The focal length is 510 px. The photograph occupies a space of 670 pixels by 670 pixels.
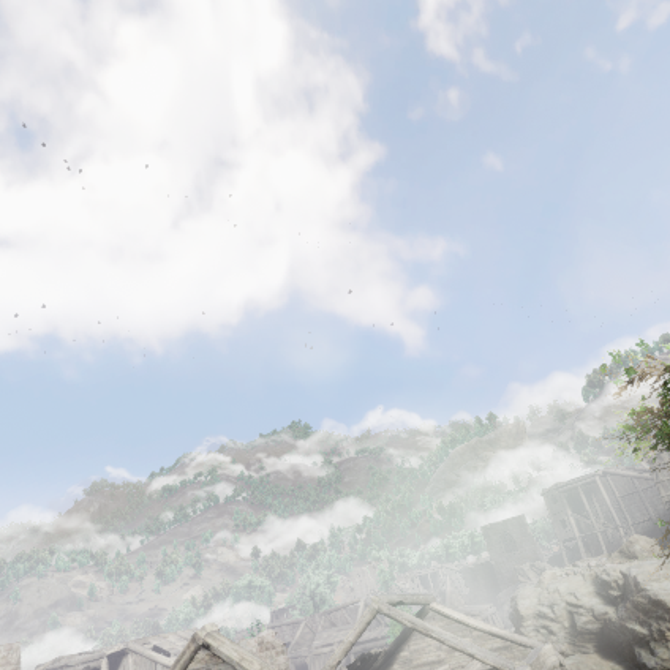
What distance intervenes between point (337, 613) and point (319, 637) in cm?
1440

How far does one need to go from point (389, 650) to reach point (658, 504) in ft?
129

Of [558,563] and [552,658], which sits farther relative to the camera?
[558,563]

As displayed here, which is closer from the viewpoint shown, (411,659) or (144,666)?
(411,659)

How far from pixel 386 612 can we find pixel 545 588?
16.4 metres

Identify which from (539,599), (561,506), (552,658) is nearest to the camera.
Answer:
(552,658)

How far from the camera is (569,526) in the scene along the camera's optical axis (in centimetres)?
5172

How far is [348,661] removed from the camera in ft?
141

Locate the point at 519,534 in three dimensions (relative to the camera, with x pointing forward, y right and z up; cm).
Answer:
(6412, 2480, -2766)

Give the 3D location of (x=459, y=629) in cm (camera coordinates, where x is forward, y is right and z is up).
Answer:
(2041, 542, -1308)

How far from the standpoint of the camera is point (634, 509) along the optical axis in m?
48.8

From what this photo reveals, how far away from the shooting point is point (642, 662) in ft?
70.8

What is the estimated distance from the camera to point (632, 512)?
4887 cm

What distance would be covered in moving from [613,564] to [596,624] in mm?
4319

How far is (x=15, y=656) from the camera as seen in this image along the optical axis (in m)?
24.3

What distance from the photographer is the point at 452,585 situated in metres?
46.4

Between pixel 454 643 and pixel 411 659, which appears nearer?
pixel 454 643

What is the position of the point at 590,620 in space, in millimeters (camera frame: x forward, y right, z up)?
(25334, 13935, -15841)

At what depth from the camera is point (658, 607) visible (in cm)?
2233

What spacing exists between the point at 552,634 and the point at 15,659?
2850 centimetres

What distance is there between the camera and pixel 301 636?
162 feet

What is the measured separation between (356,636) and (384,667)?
522 centimetres

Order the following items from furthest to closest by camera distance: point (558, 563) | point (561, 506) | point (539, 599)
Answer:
point (558, 563) → point (561, 506) → point (539, 599)
